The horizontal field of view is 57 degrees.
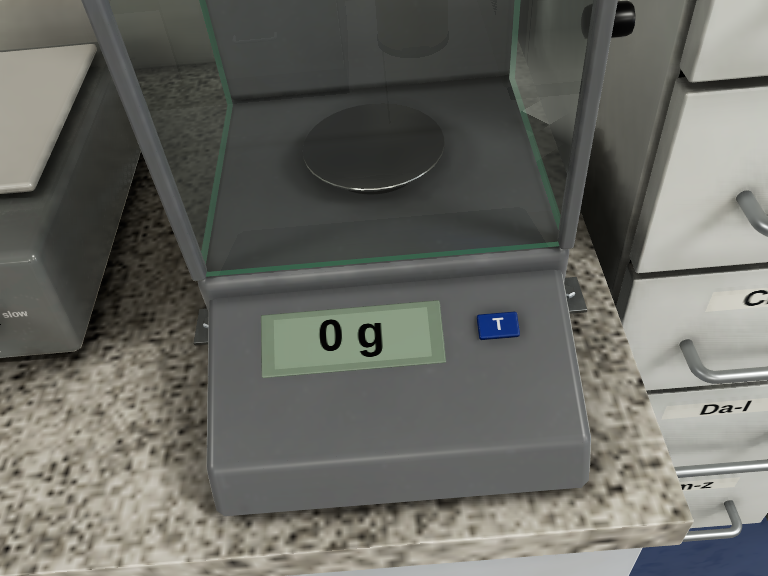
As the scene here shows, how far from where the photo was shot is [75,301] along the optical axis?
1.484 ft

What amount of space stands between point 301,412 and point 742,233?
1.032ft

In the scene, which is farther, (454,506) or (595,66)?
(454,506)

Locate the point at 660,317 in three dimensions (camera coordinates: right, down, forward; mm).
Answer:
(208, 22, 528)

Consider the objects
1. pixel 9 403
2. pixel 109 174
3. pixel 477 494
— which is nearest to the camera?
pixel 477 494

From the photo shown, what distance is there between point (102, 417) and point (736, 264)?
434 millimetres

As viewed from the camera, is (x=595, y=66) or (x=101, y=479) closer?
(x=595, y=66)

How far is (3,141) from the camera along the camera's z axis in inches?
18.35

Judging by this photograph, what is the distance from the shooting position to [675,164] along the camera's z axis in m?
0.42

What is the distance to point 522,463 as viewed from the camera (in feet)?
1.20

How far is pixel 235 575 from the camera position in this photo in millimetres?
383

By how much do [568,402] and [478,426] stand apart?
0.05m

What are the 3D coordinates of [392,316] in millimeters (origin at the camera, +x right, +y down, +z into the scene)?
(5, 16, 386)

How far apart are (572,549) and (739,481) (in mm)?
450

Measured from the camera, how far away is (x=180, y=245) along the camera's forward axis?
365mm

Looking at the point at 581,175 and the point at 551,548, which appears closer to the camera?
the point at 581,175

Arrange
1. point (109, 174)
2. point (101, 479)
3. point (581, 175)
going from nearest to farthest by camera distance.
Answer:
point (581, 175) → point (101, 479) → point (109, 174)

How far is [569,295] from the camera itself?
0.46 m

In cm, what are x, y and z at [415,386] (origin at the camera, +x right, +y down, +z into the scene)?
(1.7, 5.2, 37.3)

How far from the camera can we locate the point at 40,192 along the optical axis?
44.6 centimetres

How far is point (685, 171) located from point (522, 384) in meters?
0.17

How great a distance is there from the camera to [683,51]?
384 millimetres

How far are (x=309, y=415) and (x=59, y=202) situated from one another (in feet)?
0.71
